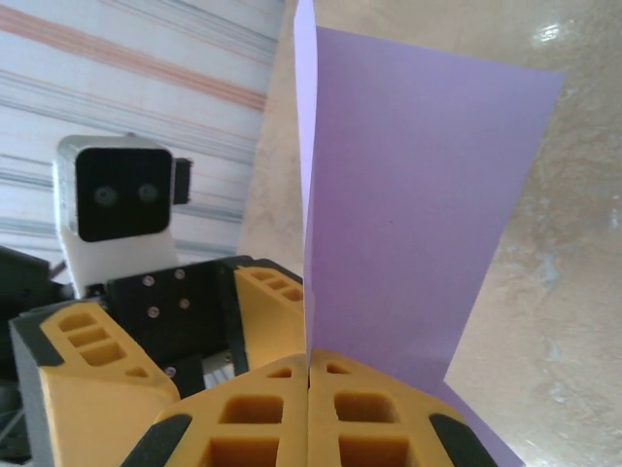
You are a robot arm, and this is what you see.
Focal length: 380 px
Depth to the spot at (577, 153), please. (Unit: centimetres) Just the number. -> 21.7
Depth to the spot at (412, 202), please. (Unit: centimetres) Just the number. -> 10.1
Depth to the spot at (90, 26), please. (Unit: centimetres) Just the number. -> 57.7
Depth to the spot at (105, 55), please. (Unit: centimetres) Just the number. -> 59.4
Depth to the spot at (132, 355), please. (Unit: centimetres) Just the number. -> 11.6
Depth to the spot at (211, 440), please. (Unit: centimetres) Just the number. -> 5.8
